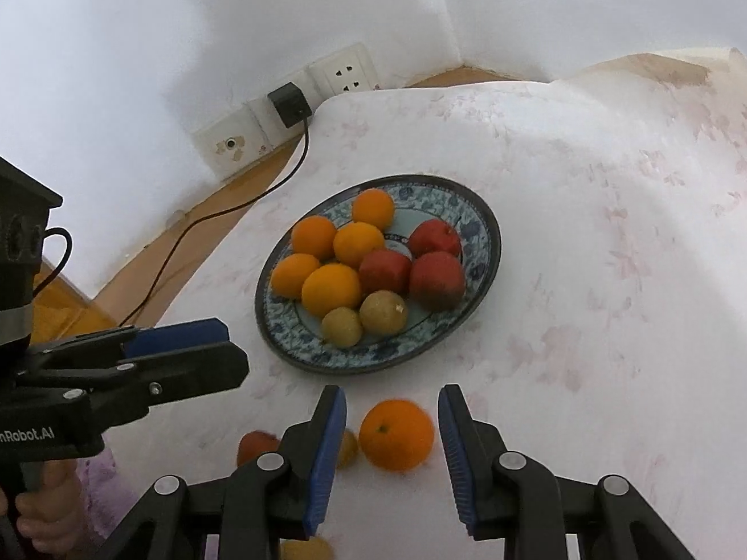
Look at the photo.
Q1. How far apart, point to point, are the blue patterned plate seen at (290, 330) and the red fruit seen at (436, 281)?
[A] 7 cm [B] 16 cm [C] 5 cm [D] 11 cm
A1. D

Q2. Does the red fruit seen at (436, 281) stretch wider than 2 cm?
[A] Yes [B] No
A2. A

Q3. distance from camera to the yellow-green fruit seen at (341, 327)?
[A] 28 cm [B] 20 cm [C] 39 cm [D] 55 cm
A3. B

